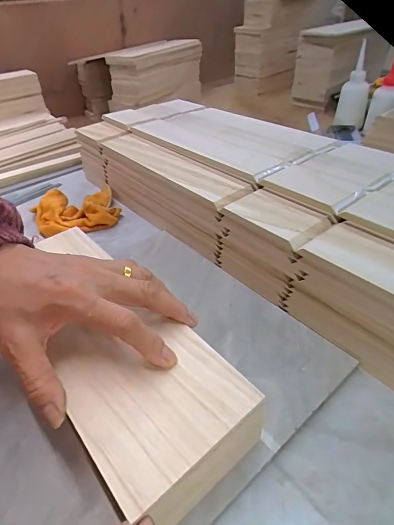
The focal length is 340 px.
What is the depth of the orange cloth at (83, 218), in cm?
53.0
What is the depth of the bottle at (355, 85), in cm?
73.6
